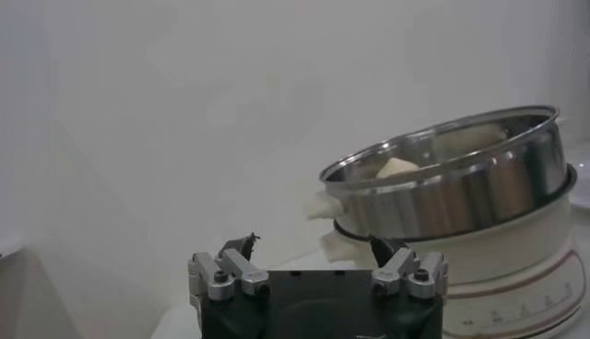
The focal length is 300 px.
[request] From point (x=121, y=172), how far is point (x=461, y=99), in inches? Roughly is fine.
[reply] 32 inches.
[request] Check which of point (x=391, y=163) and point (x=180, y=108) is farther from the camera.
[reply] Point (x=180, y=108).
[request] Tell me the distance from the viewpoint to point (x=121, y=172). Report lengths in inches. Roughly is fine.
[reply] 26 inches.
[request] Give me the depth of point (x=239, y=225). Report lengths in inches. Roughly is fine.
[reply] 28 inches.
